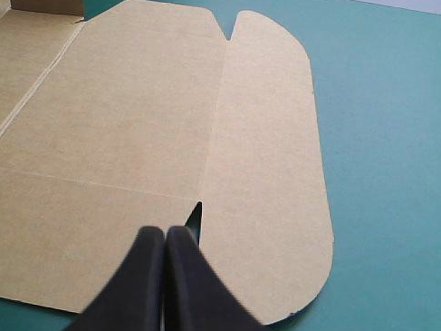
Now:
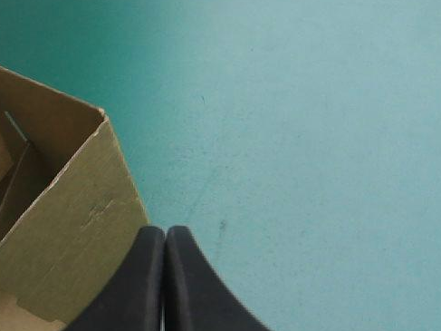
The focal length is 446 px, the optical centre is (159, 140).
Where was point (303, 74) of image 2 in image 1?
[324, 44]
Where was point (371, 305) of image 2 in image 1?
[404, 176]
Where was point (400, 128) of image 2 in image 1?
[407, 81]
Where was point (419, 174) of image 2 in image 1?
[428, 107]
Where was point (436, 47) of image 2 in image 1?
[426, 44]
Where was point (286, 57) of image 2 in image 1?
[308, 34]
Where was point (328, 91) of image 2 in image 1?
[345, 55]
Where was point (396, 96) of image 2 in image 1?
[400, 64]
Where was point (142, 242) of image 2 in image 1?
on the gripper
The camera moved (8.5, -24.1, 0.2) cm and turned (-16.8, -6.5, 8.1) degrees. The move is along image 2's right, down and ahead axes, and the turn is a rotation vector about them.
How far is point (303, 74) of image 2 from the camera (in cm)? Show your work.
In image 1: (324, 44)
Lens distortion: small
Corrected for the turn = (324, 44) rotated by (16.8, 6.5, -8.1) degrees = (382, -148)
Parallax in y = -148 - 74 = -222 px
Pixels from centre = -148 - 140 = -288 px
Depth = (focal length × move down - pixels from centre × move ahead) / parallax = (446 × (-24.1) - (-288) × 0.2) / (-222) = (-10748.6 - (-57.6)) / (-222) = -10691 / (-222) = 48.2 cm
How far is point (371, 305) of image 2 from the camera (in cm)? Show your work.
In image 1: (404, 176)
Lens distortion: small
Corrected for the turn = (404, 176) rotated by (16.8, 6.5, -8.1) degrees = (477, -2)
Parallax in y = -2 - 305 = -307 px
Pixels from centre = -2 - 140 = -142 px
Depth = (focal length × move down - pixels from centre × move ahead) / parallax = (446 × (-24.1) - (-142) × 0.2) / (-307) = (-10748.6 - (-28.4)) / (-307) = -10720.2 / (-307) = 34.9 cm
